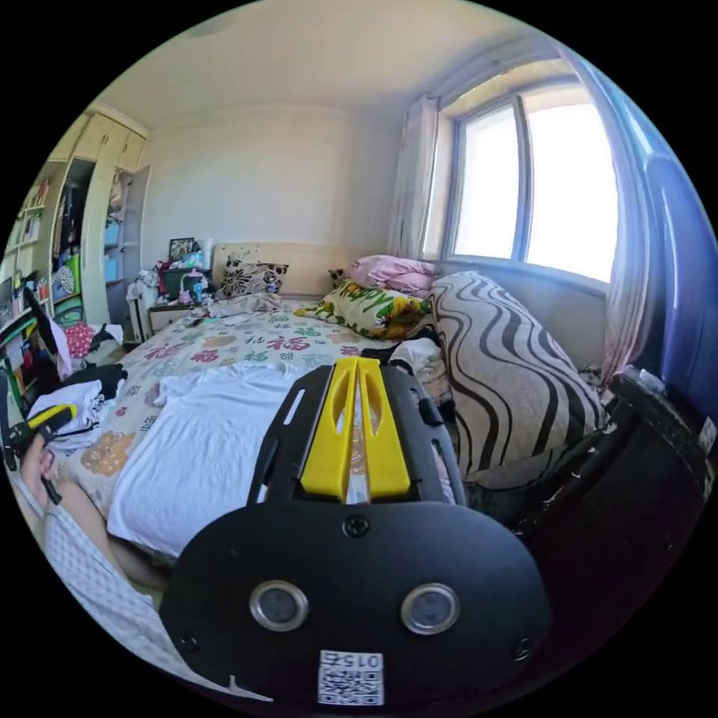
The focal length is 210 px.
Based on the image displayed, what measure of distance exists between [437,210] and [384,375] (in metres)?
2.087

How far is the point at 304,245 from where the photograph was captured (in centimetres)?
187.1

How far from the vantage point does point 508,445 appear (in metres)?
0.276

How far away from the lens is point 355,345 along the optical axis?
1.006 meters

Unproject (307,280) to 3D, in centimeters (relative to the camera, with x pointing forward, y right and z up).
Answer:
(199.0, -50.8, 82.9)

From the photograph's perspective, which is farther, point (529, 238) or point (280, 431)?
point (529, 238)

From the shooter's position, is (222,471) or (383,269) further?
(383,269)

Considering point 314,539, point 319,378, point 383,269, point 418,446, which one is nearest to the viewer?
point 314,539

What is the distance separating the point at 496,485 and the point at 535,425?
0.124 metres

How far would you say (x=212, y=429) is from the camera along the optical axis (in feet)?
1.307

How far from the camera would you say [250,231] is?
1.700 metres

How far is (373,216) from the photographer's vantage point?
190.5 cm

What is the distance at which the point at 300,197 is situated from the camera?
167.6cm

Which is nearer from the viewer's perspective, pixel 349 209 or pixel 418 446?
pixel 418 446

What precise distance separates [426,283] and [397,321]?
359 millimetres

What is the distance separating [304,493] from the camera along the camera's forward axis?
0.192 ft

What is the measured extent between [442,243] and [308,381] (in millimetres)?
1958

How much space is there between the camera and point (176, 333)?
0.906m

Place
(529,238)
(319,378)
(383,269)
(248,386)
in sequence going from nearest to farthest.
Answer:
(319,378)
(248,386)
(529,238)
(383,269)

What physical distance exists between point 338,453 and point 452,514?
0.041 metres

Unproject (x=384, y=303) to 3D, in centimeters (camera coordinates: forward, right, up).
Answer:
(108.3, 14.2, 31.7)

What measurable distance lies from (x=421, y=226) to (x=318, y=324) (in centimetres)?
132.0

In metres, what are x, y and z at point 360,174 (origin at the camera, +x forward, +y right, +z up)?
(1.682, 0.028, 1.975)
